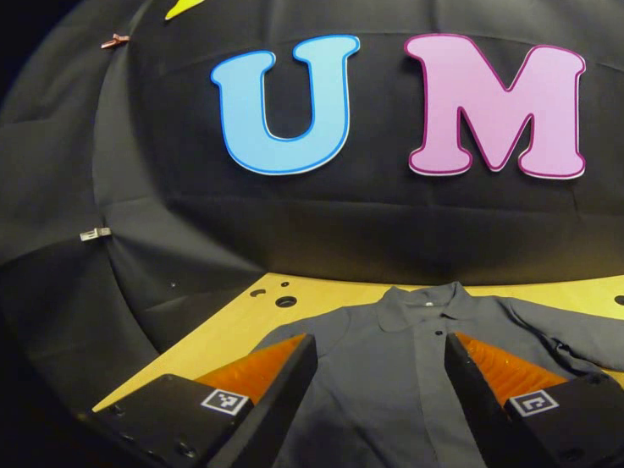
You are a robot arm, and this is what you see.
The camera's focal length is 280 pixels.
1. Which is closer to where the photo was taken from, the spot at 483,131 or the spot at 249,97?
The spot at 483,131
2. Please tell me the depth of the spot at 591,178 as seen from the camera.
29.7 centimeters
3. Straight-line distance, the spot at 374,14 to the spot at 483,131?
32.7 centimeters
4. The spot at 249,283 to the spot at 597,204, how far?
91.7 centimeters
